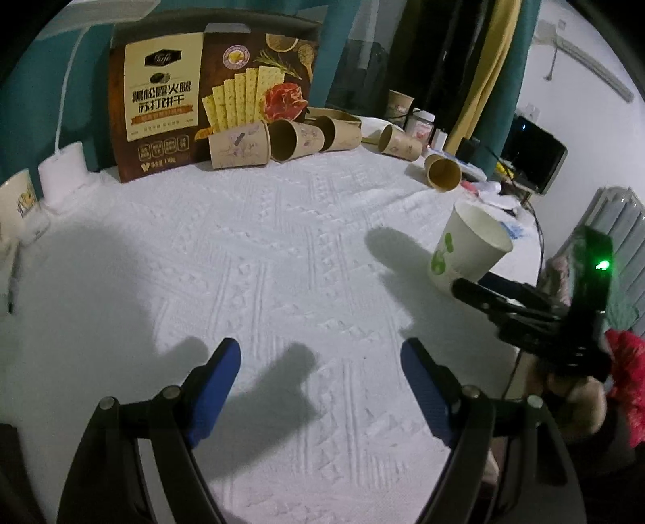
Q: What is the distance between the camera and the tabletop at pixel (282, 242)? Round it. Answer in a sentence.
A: Judging by eye, the tabletop at pixel (282, 242) is 10 in from the camera.
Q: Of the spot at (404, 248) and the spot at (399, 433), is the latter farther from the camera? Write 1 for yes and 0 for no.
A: 0
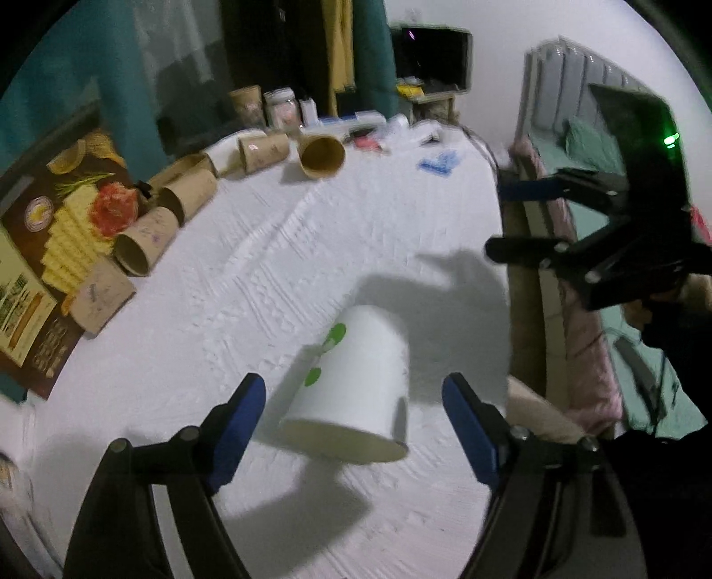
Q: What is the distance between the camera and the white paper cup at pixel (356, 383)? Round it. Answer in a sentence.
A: Judging by eye, the white paper cup at pixel (356, 383) is 5 in from the camera.
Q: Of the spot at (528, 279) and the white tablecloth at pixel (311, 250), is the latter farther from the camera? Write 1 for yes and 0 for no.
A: 0
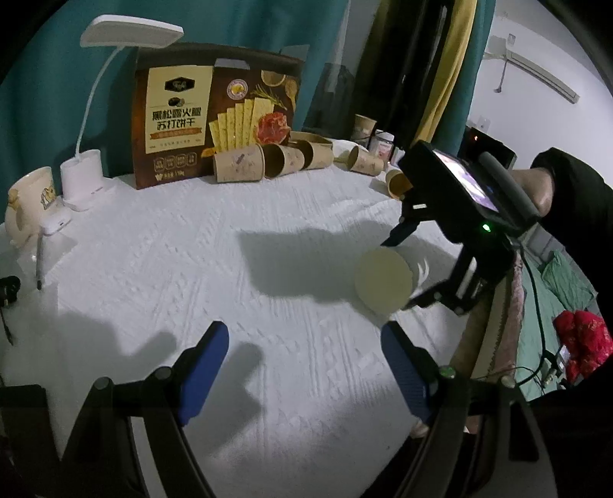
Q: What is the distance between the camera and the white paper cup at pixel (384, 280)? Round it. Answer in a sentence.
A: Judging by eye, the white paper cup at pixel (384, 280) is 9 in from the camera.
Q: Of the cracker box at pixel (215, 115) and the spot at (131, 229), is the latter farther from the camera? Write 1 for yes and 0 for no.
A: 0
